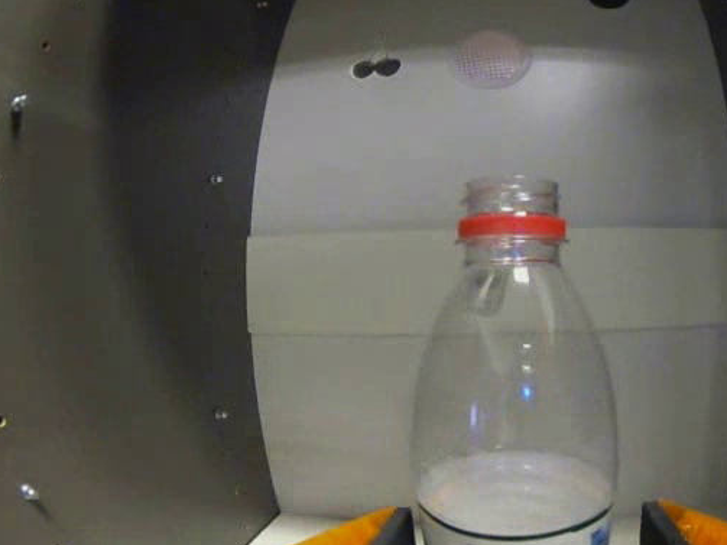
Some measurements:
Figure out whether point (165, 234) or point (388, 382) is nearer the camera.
point (165, 234)

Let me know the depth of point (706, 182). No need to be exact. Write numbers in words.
ten inches

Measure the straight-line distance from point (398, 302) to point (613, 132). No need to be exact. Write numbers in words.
eight inches

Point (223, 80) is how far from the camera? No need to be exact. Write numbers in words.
eleven inches

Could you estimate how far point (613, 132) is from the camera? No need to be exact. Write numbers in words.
ten inches

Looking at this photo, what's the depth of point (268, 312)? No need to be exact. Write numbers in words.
twelve inches

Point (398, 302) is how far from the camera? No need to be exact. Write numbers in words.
eleven inches

